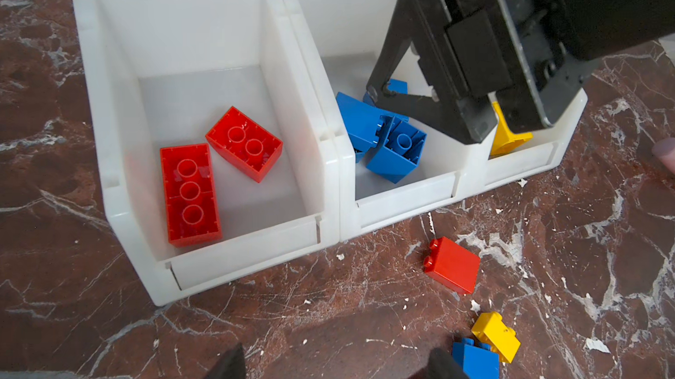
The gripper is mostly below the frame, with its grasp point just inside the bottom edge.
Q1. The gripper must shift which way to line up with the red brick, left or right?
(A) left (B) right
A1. B

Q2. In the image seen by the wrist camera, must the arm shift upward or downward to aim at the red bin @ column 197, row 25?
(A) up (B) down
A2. A

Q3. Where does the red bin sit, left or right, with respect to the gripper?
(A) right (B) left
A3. B

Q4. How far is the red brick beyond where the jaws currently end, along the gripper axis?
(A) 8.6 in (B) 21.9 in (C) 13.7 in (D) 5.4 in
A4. D

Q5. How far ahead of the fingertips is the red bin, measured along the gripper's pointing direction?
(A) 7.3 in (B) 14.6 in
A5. A

